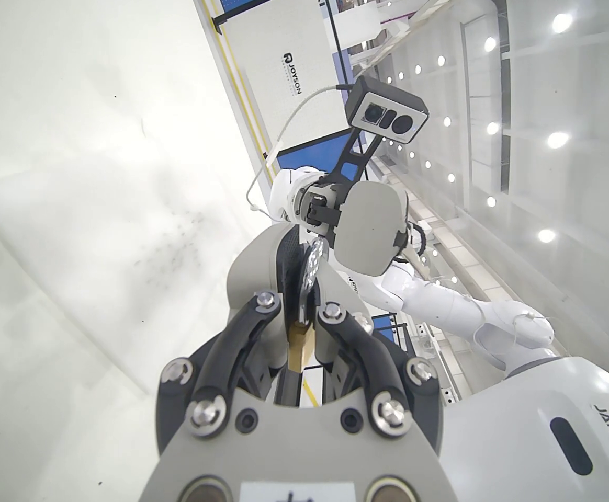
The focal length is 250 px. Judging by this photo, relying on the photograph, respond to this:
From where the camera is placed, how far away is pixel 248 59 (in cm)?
245.7

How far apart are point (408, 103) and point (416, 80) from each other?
8131mm

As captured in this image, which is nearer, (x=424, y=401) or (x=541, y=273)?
(x=424, y=401)

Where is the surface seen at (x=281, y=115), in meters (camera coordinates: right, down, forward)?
(-0.251, -1.494, 2.709)

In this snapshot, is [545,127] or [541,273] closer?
[545,127]

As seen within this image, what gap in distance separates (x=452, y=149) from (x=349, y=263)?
23.851ft

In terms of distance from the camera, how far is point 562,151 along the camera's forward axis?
3.82 meters

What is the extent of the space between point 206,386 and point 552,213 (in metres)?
6.21

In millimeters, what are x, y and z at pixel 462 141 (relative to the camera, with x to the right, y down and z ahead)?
(3727, -2575, 5710)

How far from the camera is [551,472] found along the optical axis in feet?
0.87

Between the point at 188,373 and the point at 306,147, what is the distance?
3.07 meters

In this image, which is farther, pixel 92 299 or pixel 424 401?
pixel 92 299

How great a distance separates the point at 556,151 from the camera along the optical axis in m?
3.91

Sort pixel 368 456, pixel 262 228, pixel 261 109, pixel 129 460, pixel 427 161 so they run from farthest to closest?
pixel 427 161, pixel 261 109, pixel 262 228, pixel 129 460, pixel 368 456

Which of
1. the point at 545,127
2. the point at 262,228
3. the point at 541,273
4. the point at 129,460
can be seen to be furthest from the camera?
the point at 541,273

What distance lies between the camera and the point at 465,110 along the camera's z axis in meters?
5.41

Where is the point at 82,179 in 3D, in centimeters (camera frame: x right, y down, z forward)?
(-18.3, -5.9, 19.7)

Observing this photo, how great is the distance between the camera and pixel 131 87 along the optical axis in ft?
0.88

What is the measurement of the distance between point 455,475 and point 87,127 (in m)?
0.59

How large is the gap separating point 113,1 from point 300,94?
268.9 cm

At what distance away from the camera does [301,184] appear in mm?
304

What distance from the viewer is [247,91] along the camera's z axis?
104.43 inches

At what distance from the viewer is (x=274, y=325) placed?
0.296ft
